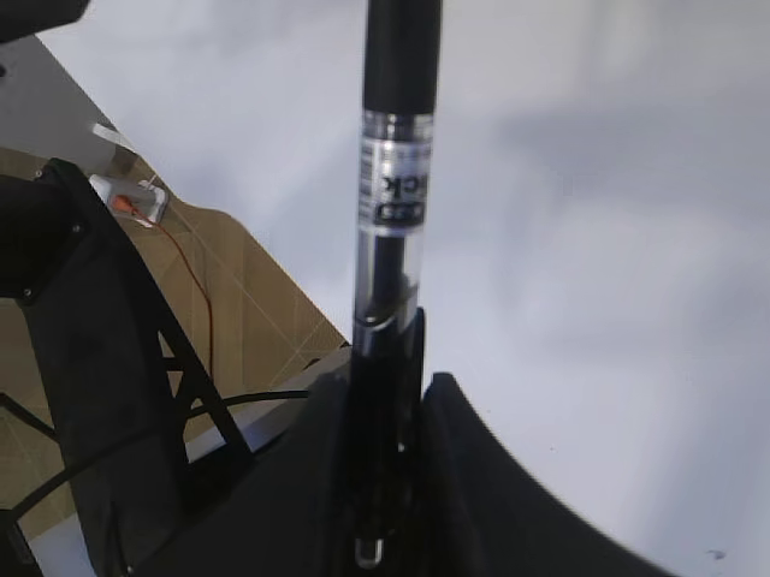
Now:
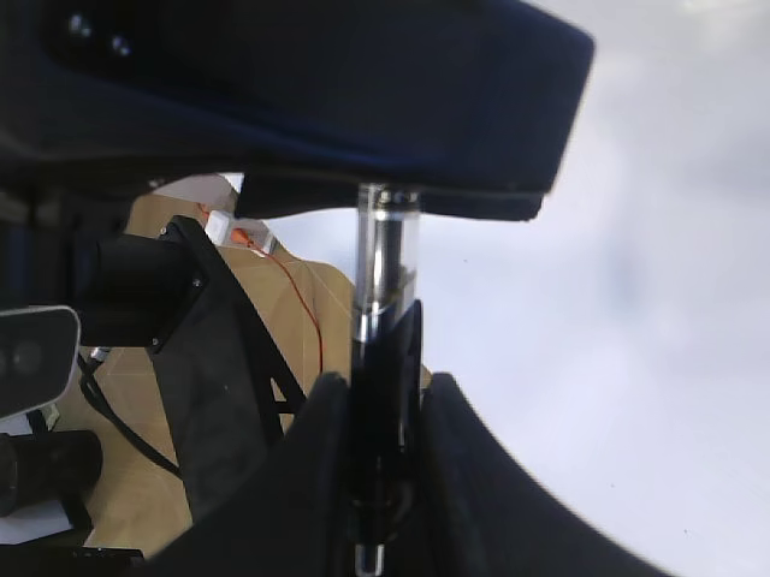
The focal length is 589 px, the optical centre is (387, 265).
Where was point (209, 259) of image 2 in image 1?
[91, 203]
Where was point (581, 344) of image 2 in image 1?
[467, 283]
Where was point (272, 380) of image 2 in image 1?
[159, 334]
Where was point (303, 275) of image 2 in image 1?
[194, 248]
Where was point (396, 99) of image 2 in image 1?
moved
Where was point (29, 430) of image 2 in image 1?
out of view
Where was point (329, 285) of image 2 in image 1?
[220, 256]
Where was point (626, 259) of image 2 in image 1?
[509, 204]
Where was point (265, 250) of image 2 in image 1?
[151, 219]
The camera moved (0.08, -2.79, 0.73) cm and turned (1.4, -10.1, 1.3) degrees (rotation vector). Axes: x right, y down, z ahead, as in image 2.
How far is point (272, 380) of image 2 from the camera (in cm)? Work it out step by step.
Same point in image 1: (159, 334)
Lens distortion: small
With the camera's turn undone = (159, 334) rotated by (-1.4, 10.1, -1.3) degrees = (273, 349)
Shift in y = 349 - 380 = -31 px
Pixels from centre = 349 - 265 = 84 px
Depth = (focal length · move down - pixels from centre · move ahead) / shift = (589 · (-2.79) - 84 · 0.73) / (-31) = (-1643.31 - 61.32) / (-31) = -1704.63 / (-31) = 55.0 cm
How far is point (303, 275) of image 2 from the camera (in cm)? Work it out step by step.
Same point in image 1: (194, 248)
Lens distortion: small
With the camera's turn undone = (194, 248) rotated by (-1.4, 10.1, -1.3) degrees = (304, 266)
Shift in y = 266 - 275 = -9 px, too small to triangulate
Depth ≈ 157.1 cm
